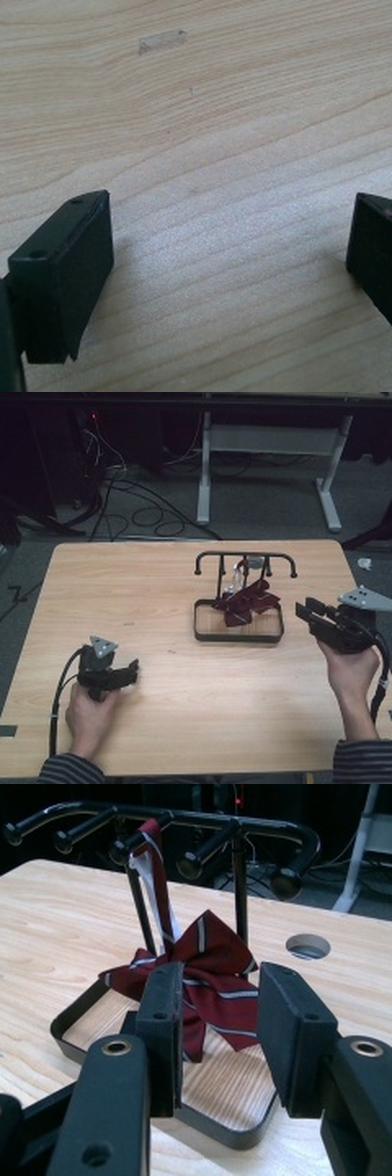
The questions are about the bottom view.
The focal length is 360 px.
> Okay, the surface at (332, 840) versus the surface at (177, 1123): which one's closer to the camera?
the surface at (177, 1123)
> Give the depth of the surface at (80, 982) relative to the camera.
about 0.39 meters
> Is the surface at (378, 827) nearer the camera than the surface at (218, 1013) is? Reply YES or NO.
NO
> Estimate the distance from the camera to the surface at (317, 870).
about 1.83 meters
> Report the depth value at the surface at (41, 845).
about 1.36 meters
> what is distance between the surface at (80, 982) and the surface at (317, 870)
about 1.72 meters
